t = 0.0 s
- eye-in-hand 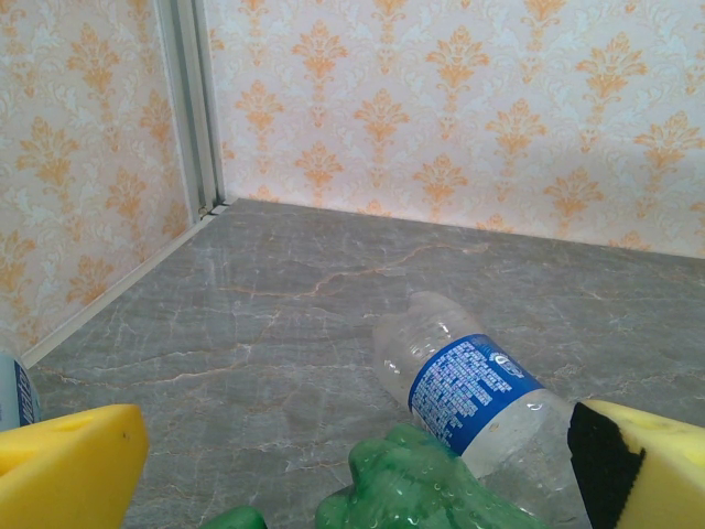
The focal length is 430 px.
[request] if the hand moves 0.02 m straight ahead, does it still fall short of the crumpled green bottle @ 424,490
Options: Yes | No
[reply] Yes
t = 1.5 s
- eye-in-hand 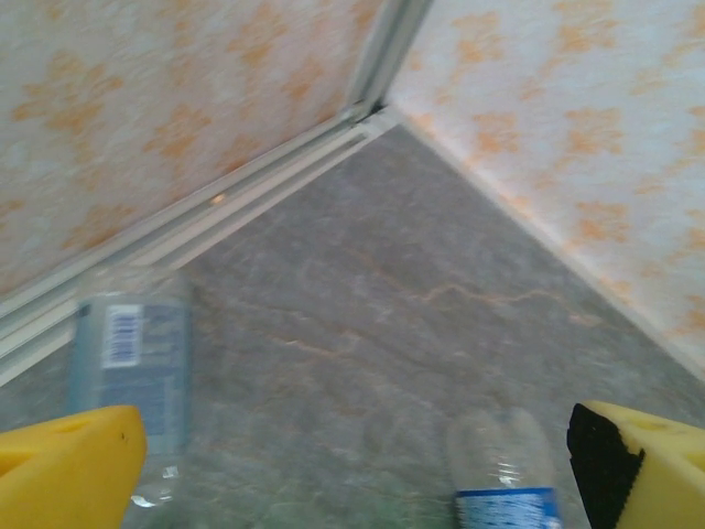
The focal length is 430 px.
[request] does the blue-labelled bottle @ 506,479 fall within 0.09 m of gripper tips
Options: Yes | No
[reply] No
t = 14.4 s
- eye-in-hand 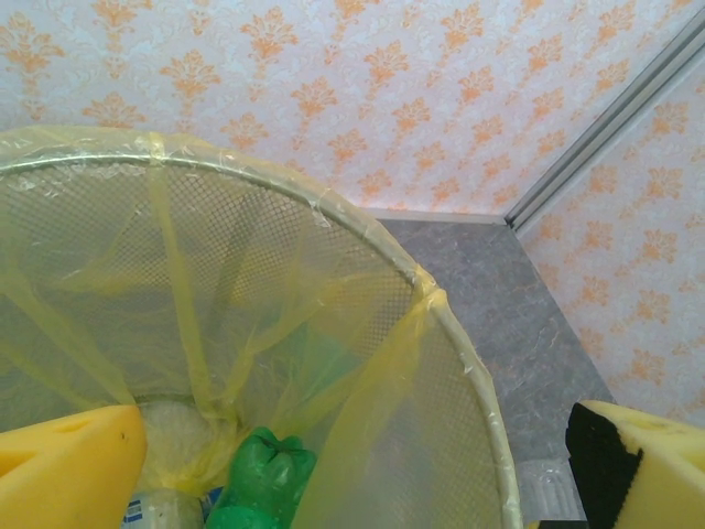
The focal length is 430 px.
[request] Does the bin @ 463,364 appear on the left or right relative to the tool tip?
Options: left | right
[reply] right
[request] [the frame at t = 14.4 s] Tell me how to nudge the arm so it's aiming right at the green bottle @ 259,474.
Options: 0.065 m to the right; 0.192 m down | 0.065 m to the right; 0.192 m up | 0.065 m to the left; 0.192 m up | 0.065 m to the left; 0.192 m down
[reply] 0.065 m to the left; 0.192 m down
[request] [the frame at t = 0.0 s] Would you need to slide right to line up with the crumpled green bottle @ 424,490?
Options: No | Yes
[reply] Yes
